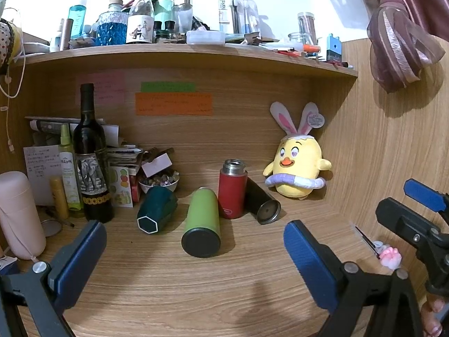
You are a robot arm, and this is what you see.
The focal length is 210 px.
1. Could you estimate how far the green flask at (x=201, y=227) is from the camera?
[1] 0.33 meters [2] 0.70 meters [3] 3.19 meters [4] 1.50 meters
1
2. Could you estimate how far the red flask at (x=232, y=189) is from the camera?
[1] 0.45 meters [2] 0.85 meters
1
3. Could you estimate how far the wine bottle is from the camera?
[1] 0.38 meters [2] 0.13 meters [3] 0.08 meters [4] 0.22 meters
1
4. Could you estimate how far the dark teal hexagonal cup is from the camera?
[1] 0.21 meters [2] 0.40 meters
2
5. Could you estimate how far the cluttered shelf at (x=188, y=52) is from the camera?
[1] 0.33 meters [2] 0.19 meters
1
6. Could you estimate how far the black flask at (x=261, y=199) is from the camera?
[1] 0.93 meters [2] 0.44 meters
2
